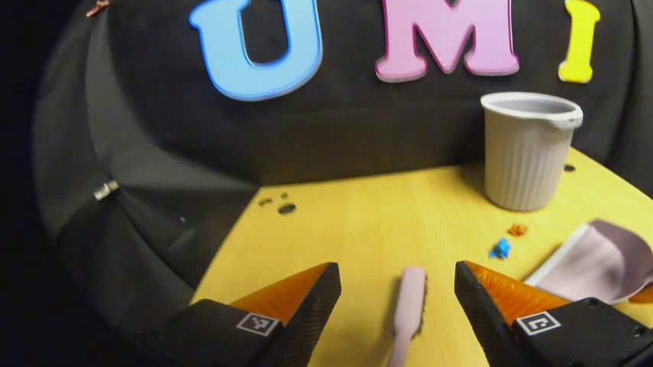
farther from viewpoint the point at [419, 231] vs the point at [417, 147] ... point at [417, 147]
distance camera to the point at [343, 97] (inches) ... 18.6
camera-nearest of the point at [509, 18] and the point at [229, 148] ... point at [509, 18]
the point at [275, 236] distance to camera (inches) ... 22.3
